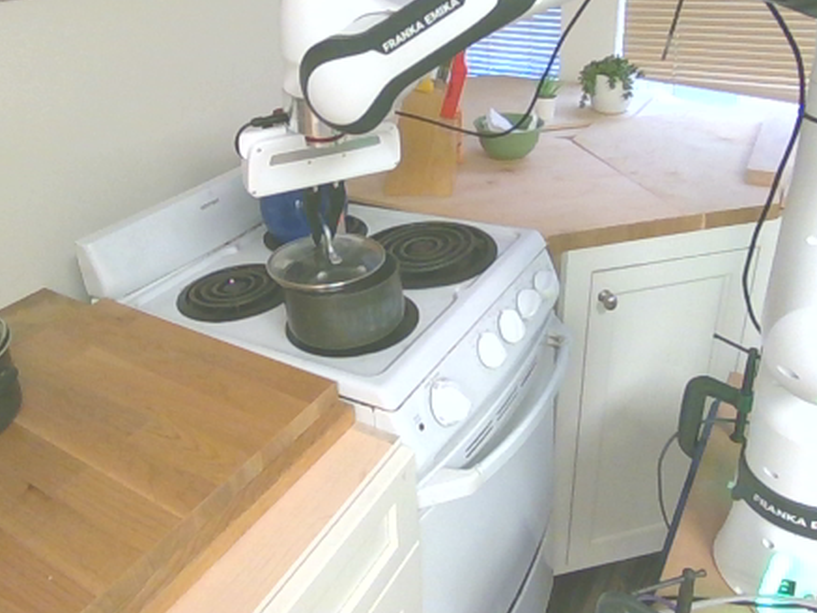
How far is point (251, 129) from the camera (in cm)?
86.2
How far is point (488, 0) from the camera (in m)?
0.628
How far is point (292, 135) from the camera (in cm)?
87.1
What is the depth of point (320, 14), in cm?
77.9
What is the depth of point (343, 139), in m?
0.896
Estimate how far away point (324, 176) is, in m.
0.913
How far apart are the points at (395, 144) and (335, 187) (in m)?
0.092
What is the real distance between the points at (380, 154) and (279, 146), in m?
0.133
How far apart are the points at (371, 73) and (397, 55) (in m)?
0.031
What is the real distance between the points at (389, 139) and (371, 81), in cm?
22.7
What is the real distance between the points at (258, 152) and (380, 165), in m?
0.161
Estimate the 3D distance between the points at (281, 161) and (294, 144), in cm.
2.6
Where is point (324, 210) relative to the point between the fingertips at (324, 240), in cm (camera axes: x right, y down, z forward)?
0.1, -3.9, -2.5
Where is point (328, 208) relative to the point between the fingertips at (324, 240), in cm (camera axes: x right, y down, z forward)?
0.6, -4.1, -3.8
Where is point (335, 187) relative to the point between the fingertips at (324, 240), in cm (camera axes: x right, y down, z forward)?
1.6, -6.7, -5.1
